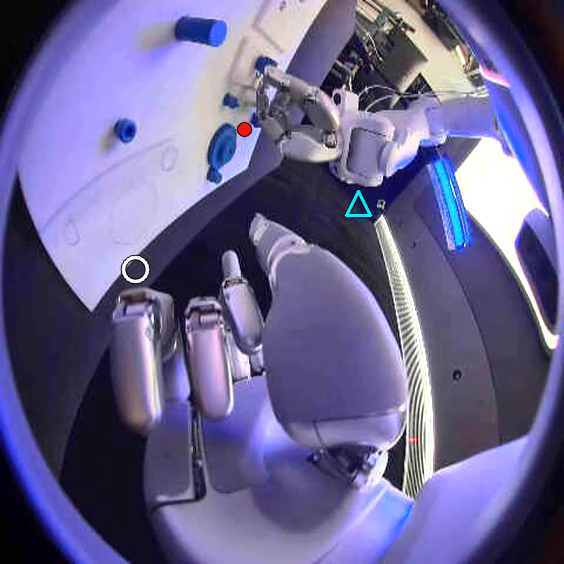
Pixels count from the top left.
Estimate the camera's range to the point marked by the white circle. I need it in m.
0.170
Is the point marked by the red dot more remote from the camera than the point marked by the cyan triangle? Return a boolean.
false
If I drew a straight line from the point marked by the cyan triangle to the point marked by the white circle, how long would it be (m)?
2.856
